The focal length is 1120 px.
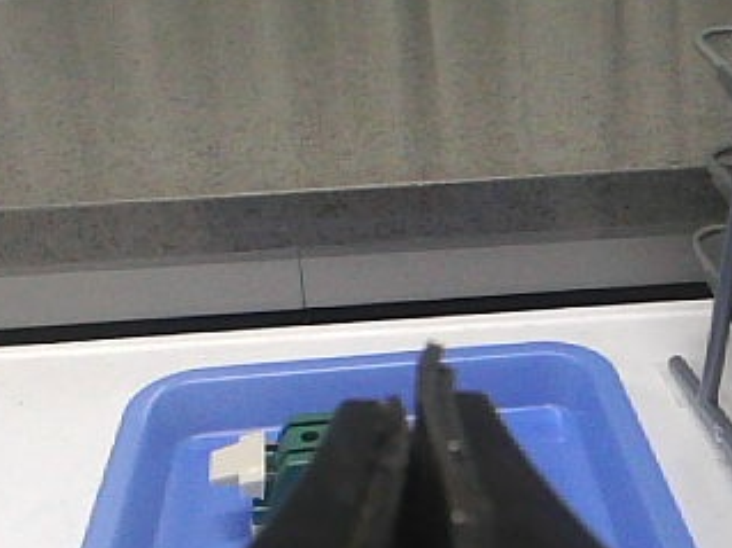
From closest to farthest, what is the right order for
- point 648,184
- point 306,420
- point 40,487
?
point 306,420, point 40,487, point 648,184

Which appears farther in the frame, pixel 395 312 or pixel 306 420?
pixel 395 312

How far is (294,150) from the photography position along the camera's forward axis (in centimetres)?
77.3

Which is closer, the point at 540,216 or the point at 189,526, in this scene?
the point at 189,526

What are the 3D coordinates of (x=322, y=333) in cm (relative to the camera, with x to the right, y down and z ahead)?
(-2.8, 3.8, 72.9)

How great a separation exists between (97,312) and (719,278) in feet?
1.311

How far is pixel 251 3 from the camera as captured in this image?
3.999 ft

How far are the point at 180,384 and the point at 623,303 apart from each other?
0.995 ft

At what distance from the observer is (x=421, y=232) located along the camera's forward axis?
71.9 cm

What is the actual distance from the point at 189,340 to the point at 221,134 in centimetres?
16.5

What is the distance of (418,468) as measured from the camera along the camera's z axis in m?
0.112

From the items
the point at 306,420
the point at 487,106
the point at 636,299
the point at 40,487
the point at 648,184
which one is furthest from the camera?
the point at 487,106

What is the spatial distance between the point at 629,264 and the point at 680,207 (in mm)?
51

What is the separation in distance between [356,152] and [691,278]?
0.783 ft

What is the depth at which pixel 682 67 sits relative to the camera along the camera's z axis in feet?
2.930

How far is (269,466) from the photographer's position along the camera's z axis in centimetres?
53.8

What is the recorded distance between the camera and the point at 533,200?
0.707 m

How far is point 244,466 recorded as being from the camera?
0.534 metres

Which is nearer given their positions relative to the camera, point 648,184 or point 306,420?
point 306,420

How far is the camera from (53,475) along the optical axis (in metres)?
0.613

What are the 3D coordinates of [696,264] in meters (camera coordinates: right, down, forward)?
(0.217, -0.006, 0.732)

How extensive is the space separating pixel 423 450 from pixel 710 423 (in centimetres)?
51.2

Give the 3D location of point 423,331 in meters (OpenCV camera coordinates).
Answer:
(0.037, 0.037, 0.722)
